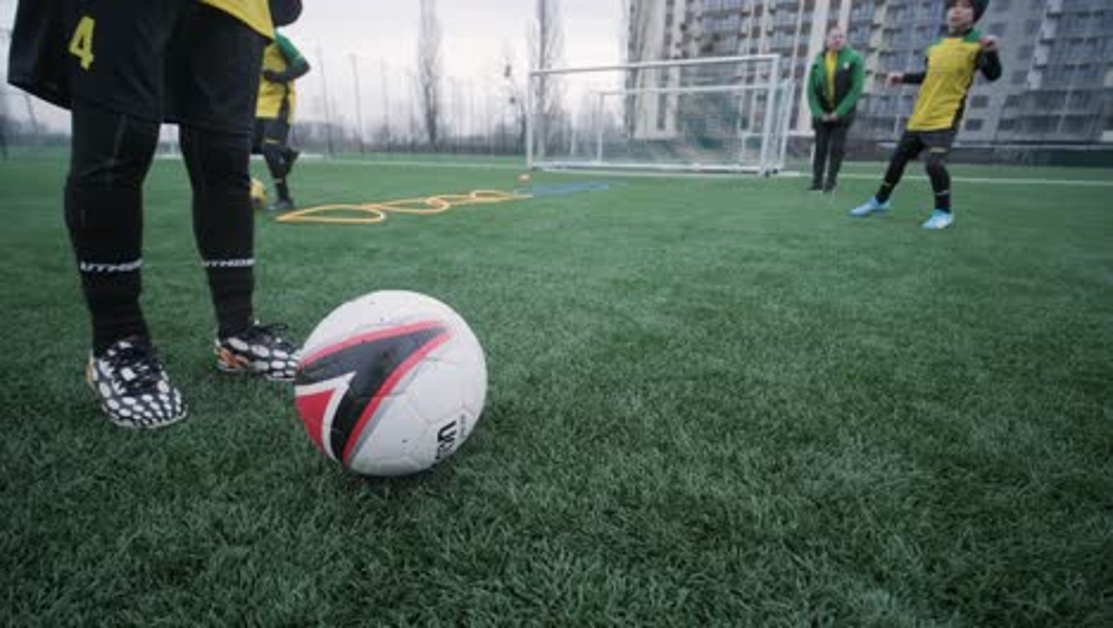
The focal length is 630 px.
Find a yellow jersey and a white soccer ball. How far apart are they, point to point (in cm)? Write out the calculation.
Yellow jersey: at (947, 82), depth ≈ 268.7 cm
White soccer ball: at (391, 384), depth ≈ 75.2 cm
Gap across the image ≈ 215.6 cm
Depth gap = 268.7 − 75.2 = 193.5 cm
Total distance = √(gap across the image² + depth gap²) = √(215.6² + 193.5²) = 289.7 cm
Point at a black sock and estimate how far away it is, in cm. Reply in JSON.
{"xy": [222, 222], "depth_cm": 102.6}
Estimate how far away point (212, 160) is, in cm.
99.3
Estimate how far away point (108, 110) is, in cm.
83.2
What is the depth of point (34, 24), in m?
0.851
